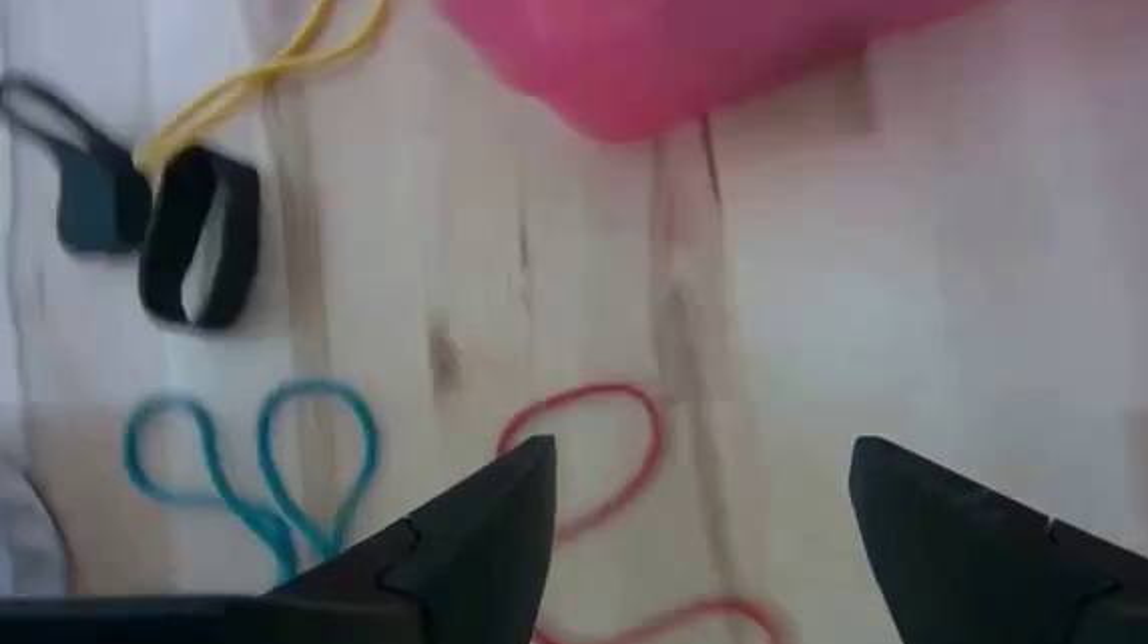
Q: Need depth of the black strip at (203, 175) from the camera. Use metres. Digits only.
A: 0.19
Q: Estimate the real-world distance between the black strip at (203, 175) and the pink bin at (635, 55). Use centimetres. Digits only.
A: 14
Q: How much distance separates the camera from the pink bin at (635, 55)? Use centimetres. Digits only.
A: 13
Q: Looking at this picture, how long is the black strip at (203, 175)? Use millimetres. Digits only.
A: 52
